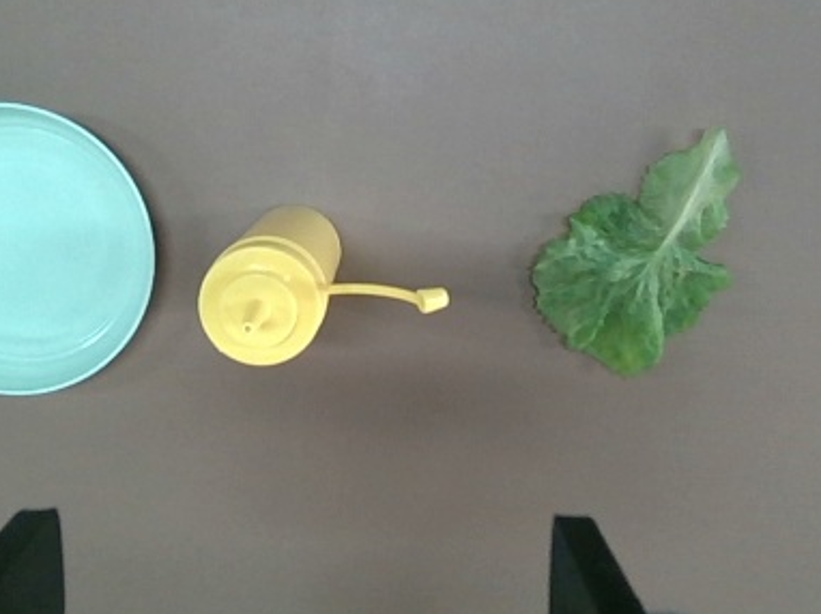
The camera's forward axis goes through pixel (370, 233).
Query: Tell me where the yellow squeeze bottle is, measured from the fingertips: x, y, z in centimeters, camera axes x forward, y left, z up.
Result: (23.6, 3.8, 3.2)
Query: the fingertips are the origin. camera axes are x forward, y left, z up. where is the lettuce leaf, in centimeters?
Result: (38.7, -18.9, 4.3)
